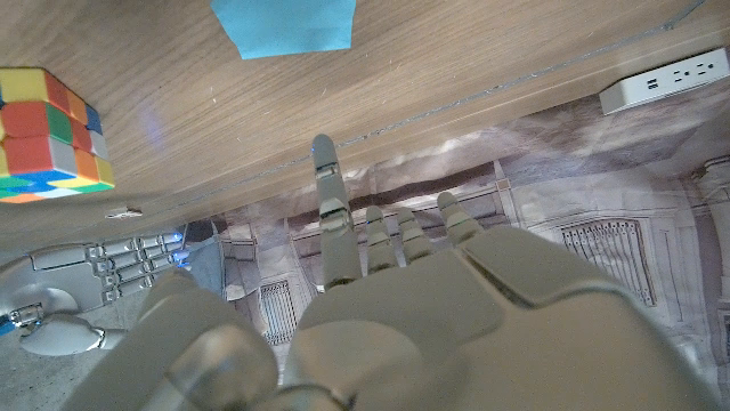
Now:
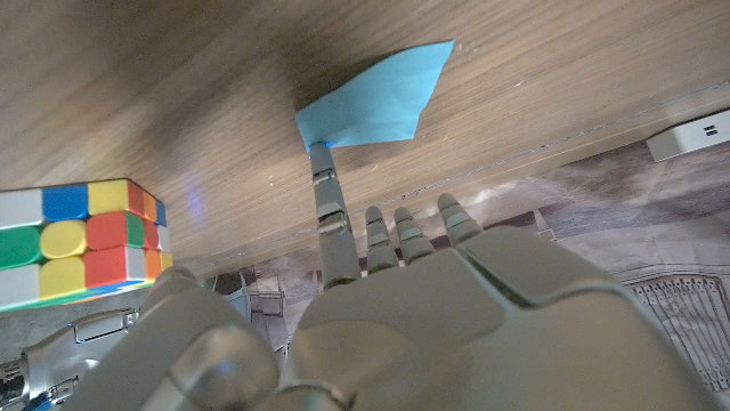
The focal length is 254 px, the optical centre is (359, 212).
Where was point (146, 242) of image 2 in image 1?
[76, 141]
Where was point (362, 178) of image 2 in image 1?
[314, 105]
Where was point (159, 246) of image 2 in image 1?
[93, 150]
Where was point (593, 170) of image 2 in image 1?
[550, 122]
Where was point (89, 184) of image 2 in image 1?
[1, 71]
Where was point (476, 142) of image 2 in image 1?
[424, 71]
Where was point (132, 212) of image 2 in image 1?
[54, 105]
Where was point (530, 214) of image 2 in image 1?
[491, 163]
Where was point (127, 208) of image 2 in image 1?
[46, 99]
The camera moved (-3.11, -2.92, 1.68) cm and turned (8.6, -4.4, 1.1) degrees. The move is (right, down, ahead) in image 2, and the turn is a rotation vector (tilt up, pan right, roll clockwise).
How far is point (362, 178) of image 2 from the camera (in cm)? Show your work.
Match in image 1: (314, 105)
Lens distortion: small, but non-square pixels can throw off triangulation
Depth: about 26.9 cm
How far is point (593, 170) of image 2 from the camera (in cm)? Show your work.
Match in image 1: (550, 122)
Lens distortion: small, but non-square pixels can throw off triangulation
Depth: about 56.4 cm
